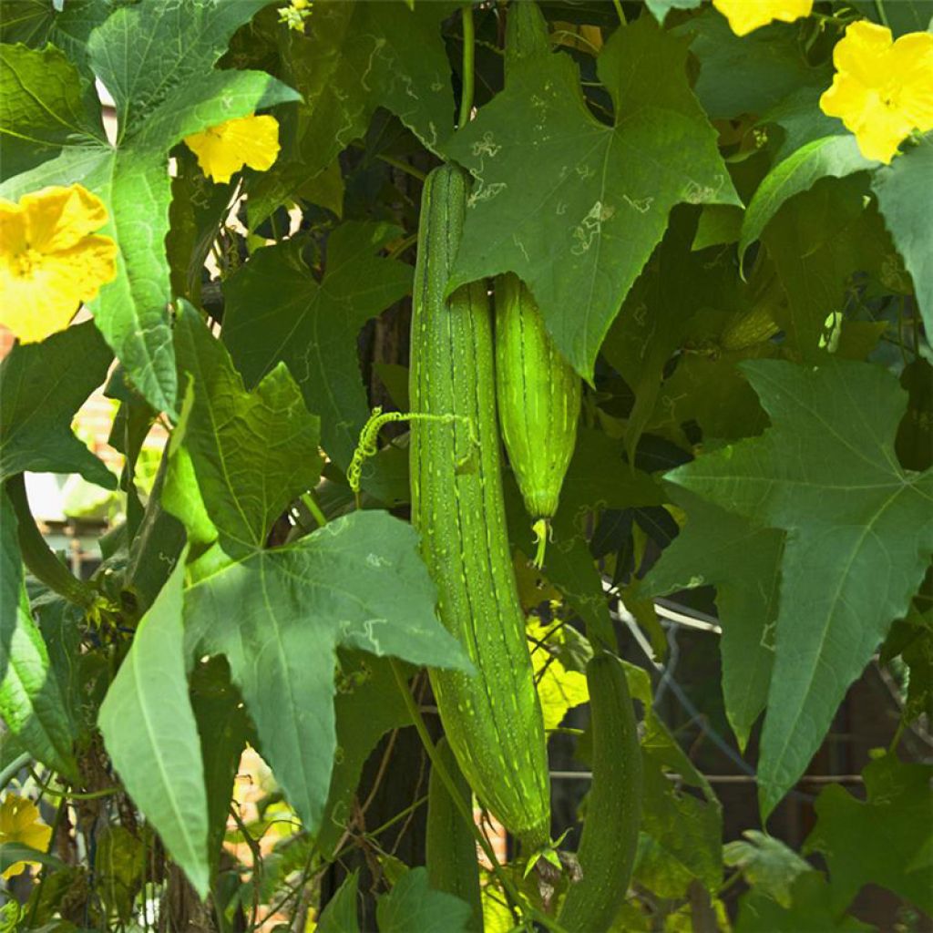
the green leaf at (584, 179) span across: 160 mm
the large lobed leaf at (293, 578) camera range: 1088 mm
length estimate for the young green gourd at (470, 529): 362 mm
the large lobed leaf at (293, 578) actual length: 274 mm
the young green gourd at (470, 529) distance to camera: 1146 mm
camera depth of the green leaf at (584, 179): 1156 mm
